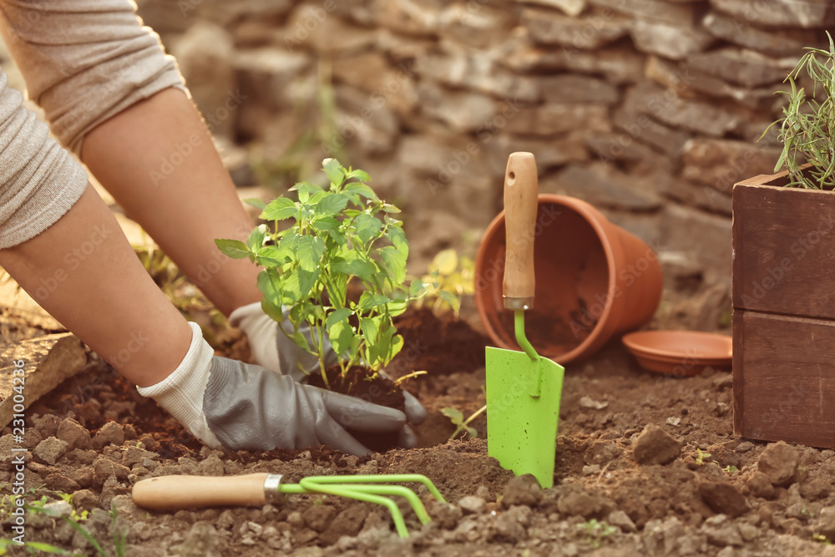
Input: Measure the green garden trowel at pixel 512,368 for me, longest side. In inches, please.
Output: 9.6
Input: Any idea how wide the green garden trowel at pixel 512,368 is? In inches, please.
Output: 2.2
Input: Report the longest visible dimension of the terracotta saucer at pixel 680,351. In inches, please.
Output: 3.9
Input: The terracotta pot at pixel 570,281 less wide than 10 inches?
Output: yes
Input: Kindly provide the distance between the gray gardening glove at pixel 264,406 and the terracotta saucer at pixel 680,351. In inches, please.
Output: 16.3
